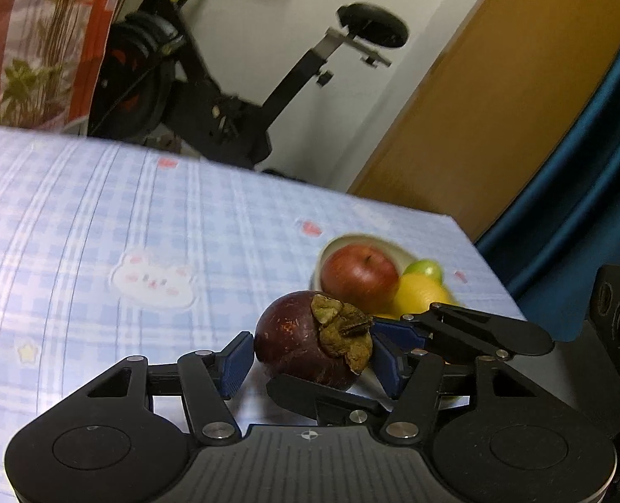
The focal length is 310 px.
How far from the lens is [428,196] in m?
0.628

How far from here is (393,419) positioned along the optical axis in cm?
6.2

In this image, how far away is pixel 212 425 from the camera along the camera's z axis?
61 millimetres

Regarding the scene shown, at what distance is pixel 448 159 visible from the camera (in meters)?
0.569

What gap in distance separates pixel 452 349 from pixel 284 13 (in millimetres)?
1198

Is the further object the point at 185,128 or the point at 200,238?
the point at 185,128

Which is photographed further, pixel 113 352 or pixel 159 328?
pixel 159 328

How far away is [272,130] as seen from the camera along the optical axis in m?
1.177

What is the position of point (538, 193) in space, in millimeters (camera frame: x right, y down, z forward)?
(506, -134, 549)

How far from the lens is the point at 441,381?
0.272ft

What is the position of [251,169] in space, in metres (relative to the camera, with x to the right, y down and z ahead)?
(-0.192, -0.271, 0.991)

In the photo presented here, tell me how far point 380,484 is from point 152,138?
1297 mm

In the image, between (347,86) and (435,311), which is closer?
(435,311)

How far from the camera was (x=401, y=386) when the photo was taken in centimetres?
9.4

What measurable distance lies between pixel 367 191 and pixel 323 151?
64.7 cm

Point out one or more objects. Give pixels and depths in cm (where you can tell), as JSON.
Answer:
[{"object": "blue checked tablecloth", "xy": [128, 216], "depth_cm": 23.2}, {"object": "wooden door", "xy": [504, 108], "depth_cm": 47.9}, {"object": "blue curtain", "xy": [587, 191]}, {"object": "dark purple mangosteen", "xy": [299, 341], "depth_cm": 12.9}]

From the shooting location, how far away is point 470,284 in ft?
1.450

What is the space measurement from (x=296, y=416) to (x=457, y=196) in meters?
0.589
